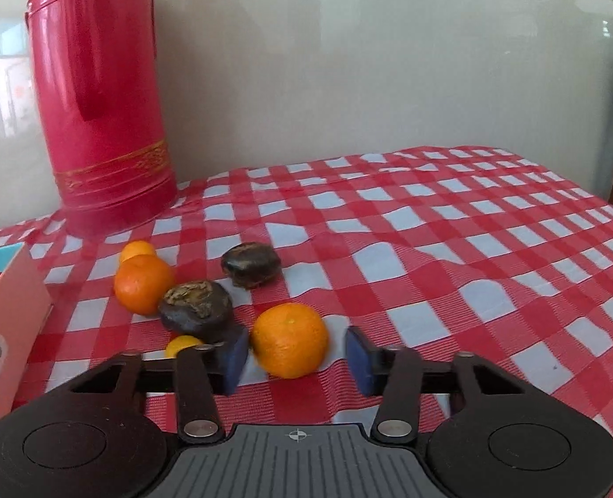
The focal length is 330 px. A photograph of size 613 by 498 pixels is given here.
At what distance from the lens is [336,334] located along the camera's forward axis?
0.182 metres

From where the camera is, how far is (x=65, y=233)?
1.016ft

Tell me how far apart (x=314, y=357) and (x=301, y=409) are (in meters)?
0.026

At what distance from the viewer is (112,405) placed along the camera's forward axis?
0.198 ft

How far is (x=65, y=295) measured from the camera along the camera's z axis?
218mm

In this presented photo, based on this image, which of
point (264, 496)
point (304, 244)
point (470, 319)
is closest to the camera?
point (264, 496)

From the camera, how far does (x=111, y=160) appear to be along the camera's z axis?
27.6cm

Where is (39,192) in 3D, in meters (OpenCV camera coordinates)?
(-0.411, -0.089, 0.379)

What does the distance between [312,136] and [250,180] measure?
0.432 feet

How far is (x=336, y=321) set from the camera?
0.191m

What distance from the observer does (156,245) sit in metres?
0.280

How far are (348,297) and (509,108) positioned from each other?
22.86 inches

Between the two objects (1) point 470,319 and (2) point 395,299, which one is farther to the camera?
(2) point 395,299

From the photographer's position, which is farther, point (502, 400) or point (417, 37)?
point (417, 37)

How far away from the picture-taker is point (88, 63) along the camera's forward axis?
215 mm

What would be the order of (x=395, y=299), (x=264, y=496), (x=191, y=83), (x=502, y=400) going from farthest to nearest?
(x=191, y=83) → (x=395, y=299) → (x=502, y=400) → (x=264, y=496)

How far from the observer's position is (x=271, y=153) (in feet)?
1.522

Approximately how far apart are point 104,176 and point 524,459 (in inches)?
14.02

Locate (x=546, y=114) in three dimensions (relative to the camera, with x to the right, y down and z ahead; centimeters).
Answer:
(54.1, -30.3, 54.7)

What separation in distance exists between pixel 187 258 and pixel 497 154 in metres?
0.531

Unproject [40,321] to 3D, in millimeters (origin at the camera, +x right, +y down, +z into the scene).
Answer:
(-199, 54, 183)

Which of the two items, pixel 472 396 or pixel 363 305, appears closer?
pixel 472 396

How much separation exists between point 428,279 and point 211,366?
17.0 centimetres
